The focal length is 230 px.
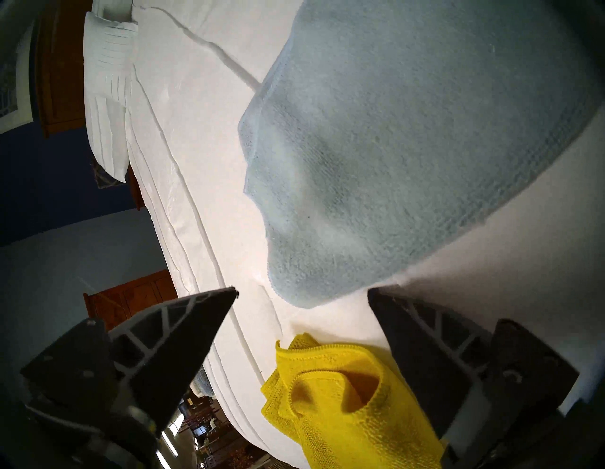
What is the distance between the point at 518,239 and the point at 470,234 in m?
0.016

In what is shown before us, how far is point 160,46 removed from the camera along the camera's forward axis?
368mm

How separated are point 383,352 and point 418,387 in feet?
0.156

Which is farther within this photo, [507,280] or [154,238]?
[154,238]

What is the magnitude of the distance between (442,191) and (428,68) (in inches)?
1.76

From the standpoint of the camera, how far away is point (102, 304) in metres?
1.323

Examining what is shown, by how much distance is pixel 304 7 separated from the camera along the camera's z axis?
0.104 m

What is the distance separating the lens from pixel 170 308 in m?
0.079

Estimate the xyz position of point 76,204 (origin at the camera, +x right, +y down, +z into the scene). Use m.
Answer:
(-2.097, -0.237, 1.825)

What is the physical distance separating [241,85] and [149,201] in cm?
90.3

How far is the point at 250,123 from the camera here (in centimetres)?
16.6

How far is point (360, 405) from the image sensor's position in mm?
103

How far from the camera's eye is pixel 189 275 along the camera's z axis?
0.551 meters

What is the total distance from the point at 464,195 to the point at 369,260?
4.7cm

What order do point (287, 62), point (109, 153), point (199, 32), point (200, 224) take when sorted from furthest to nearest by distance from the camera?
point (109, 153), point (200, 224), point (199, 32), point (287, 62)

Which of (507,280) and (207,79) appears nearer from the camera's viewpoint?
(507,280)

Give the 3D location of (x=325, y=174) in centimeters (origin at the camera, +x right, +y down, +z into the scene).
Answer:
(1.3, -2.7, 11.3)

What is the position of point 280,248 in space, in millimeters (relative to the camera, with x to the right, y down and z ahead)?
(-13, 12, 151)

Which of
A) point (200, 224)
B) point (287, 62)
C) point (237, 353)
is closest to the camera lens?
point (287, 62)

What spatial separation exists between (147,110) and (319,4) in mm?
652

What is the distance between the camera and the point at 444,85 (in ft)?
0.229

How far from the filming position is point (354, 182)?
103mm
